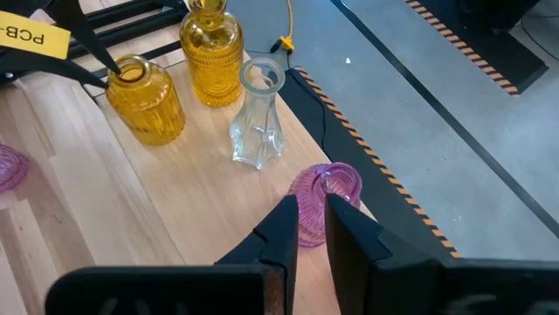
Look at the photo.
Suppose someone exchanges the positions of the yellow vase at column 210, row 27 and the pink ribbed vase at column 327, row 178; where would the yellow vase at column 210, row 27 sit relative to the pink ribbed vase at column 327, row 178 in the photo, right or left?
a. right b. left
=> a. right
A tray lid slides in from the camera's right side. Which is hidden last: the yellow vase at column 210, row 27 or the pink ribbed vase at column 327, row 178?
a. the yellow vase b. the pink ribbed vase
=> a. the yellow vase
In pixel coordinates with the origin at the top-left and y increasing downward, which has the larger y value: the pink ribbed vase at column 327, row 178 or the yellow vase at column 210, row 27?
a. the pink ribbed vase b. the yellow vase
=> a. the pink ribbed vase
